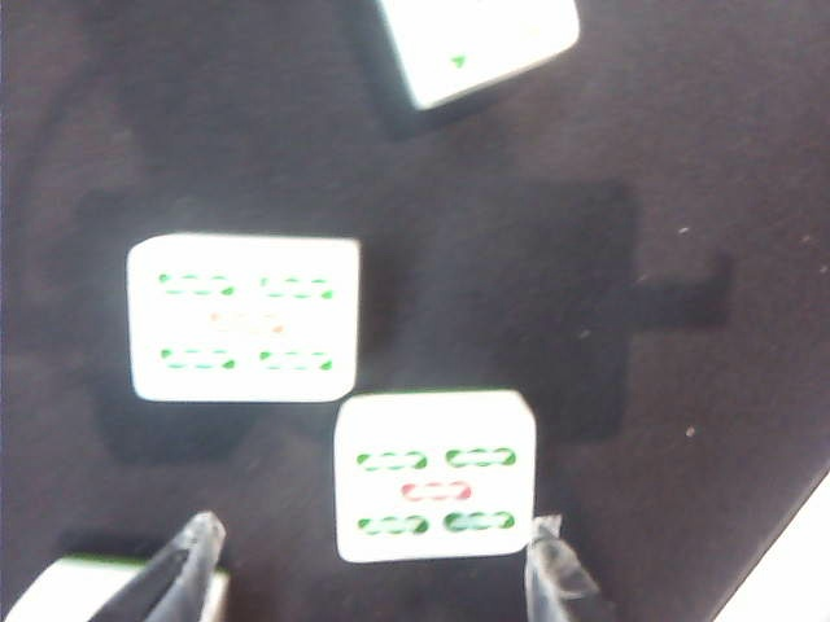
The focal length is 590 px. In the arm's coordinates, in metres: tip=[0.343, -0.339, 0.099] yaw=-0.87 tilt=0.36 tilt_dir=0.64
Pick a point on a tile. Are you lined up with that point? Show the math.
Tile: pixel (435, 476)
Spot straight below the gripper: (381, 457)
Error right in the picture ≈ 0.012 m
Error up in the picture ≈ -0.004 m
Picture right, in the arm's axes = (cos(yaw), sin(yaw)) = (cos(-0.87), sin(-0.87)) = (0.645, -0.764)
Picture up, in the arm's axes = (-sin(yaw), cos(yaw)) = (0.764, 0.645)
Move = error right × picture right + error up × picture up = 0.012 × (0.645, -0.764) + (-0.004) × (0.764, 0.645) = (0.005, -0.012) m
Goal = tip + move = (0.343, -0.339) + (0.005, -0.012) = (0.348, -0.351) m
Distance to move = √(0.005² + (-0.012)²) = 0.013 m
Lined up (within 0.02 m)? 0.013 < 0.02, so yes
